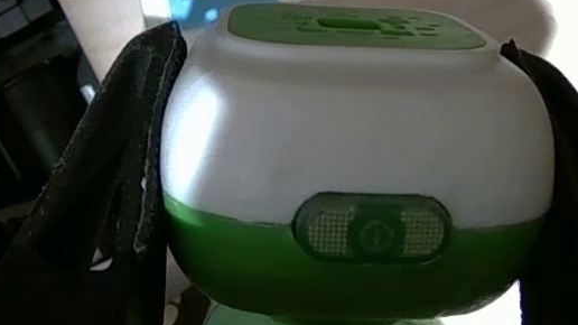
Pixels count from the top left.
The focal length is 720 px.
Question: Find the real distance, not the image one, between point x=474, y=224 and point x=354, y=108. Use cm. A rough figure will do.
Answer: ~2 cm

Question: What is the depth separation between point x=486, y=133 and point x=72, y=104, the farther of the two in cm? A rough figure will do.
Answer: ~72 cm

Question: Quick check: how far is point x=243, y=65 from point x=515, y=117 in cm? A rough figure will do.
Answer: ~3 cm

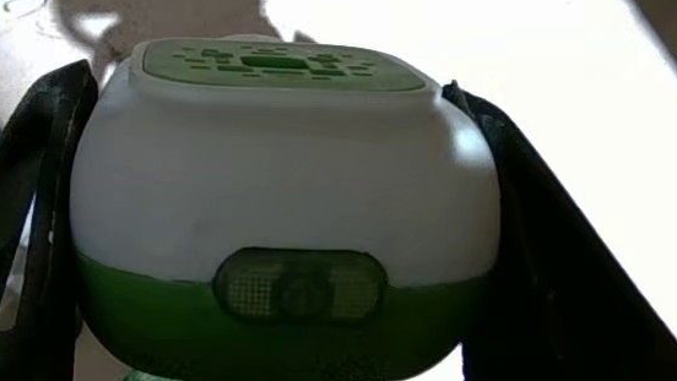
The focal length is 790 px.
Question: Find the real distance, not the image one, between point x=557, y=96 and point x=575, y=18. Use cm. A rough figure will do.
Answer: ~3 cm

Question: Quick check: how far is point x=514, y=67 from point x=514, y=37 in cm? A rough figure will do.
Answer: ~1 cm

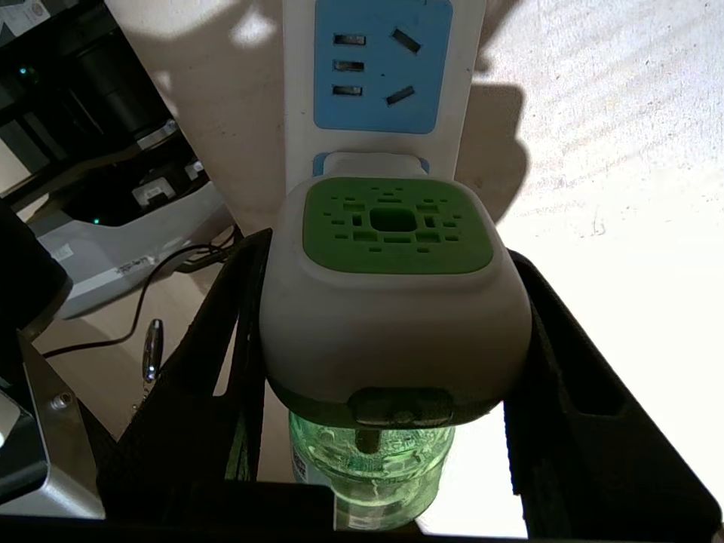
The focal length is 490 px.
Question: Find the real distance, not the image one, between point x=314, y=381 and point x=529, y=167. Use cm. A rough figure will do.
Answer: ~14 cm

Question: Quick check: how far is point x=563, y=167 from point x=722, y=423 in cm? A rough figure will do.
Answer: ~19 cm

